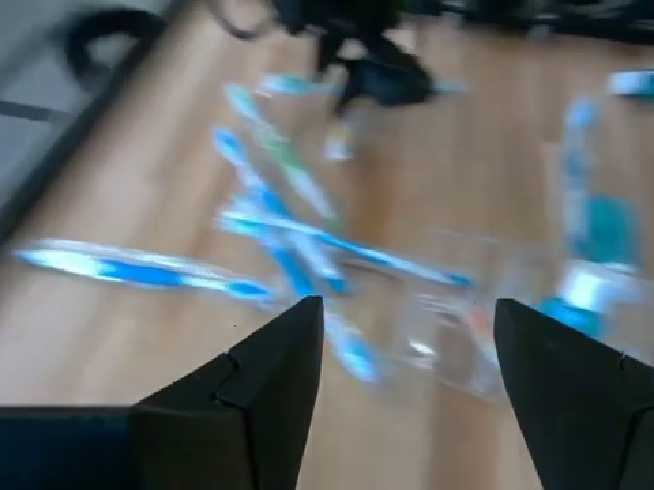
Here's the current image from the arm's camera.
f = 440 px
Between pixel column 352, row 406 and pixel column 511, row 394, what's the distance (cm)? 20.0
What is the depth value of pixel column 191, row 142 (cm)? 41.6
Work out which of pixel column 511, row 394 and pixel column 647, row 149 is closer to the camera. pixel column 511, row 394
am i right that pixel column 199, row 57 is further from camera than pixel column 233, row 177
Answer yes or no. yes
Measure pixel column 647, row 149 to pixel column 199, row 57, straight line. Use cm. 47.0
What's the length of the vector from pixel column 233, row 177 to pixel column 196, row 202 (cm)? 3.8
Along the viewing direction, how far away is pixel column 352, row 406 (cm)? 27.7
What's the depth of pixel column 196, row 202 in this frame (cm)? 37.5
